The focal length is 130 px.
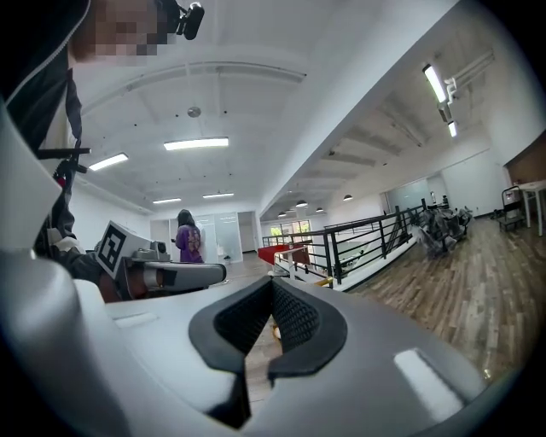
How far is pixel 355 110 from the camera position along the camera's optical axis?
3.237 feet

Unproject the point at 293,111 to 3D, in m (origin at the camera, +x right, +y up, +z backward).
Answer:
(0.370, 1.932, -2.064)

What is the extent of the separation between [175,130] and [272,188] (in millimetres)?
3075

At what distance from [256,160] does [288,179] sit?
7.208ft

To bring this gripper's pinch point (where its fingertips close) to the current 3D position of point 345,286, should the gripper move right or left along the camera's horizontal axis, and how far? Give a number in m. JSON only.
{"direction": "right", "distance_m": 1.089}

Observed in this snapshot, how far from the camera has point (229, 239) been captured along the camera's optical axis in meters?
5.62

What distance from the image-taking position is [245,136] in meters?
3.08

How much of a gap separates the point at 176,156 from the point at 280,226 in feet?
18.10

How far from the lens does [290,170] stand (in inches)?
102.03

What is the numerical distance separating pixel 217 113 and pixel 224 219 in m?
4.40

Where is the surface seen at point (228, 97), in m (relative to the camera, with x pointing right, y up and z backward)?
(-0.879, 2.193, -1.883)

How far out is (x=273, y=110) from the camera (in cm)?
238.9

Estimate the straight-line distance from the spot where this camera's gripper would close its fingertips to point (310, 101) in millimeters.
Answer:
2344

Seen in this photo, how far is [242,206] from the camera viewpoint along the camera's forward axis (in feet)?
19.53

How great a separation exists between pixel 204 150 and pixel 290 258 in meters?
3.68

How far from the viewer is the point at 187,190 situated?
17.574 feet

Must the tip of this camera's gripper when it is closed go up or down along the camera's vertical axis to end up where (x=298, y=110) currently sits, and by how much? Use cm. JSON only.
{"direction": "up", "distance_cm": 189.4}

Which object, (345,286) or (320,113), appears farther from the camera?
(345,286)

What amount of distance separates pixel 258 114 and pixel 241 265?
4.93 m

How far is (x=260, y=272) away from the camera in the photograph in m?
3.57

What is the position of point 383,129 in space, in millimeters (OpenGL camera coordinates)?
(3333, 2557, -2801)

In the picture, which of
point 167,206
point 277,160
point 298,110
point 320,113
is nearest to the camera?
point 320,113

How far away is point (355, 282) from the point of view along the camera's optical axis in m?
1.72

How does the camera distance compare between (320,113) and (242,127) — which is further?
(242,127)

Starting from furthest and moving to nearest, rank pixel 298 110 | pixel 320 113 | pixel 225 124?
pixel 225 124 → pixel 298 110 → pixel 320 113

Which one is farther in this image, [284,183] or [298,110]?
[284,183]

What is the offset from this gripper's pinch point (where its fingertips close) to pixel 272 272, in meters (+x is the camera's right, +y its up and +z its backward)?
(-0.034, -1.260, -2.564)
